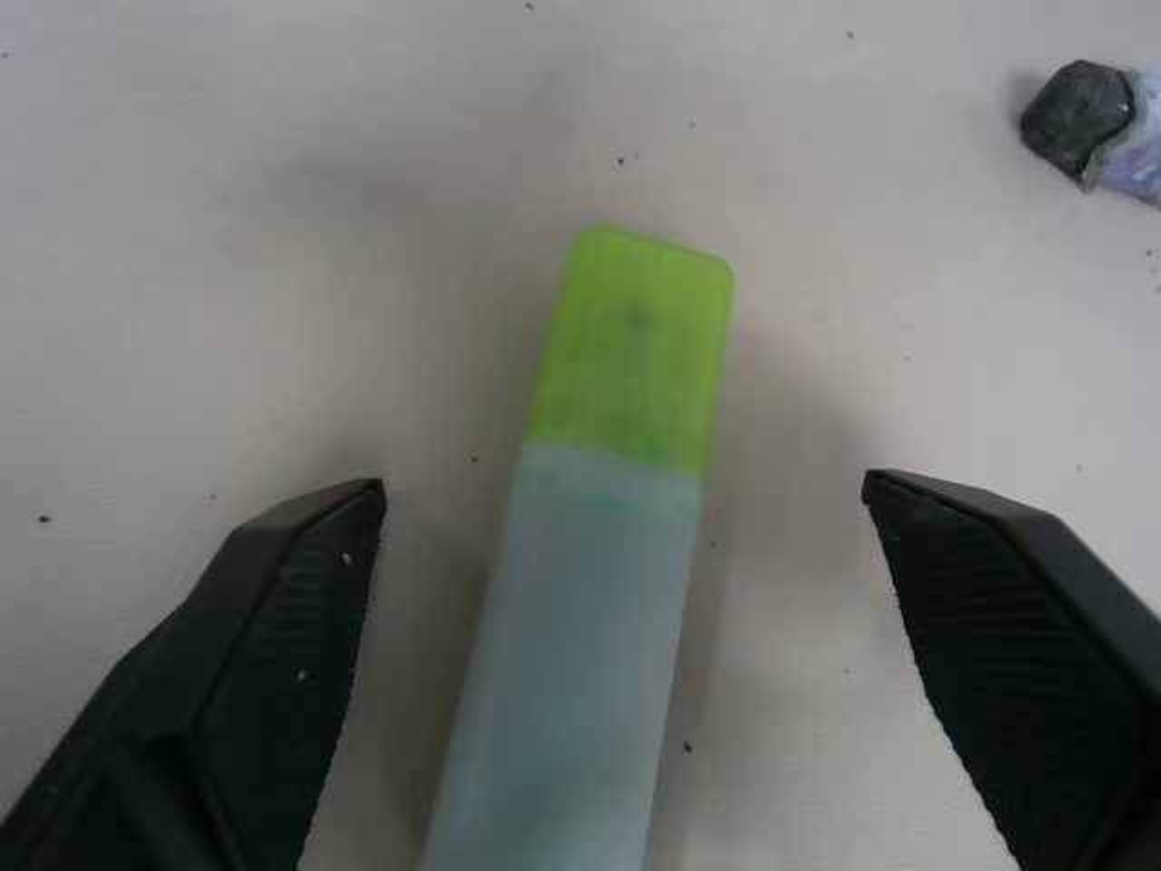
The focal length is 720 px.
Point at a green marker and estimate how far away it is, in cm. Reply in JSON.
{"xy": [550, 772], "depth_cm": 8.0}
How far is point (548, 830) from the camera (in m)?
0.078
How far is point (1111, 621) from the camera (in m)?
0.061
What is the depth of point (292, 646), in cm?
6.8
